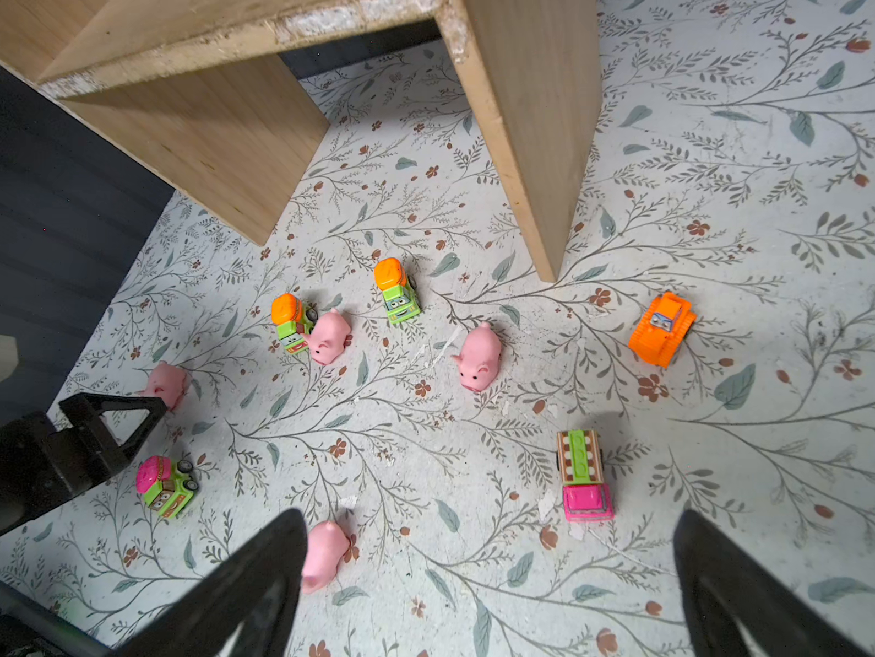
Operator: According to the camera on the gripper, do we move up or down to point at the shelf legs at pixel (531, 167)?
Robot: up
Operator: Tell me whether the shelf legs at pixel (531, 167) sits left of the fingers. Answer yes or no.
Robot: no
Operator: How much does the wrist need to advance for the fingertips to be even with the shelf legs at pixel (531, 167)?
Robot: 177 mm
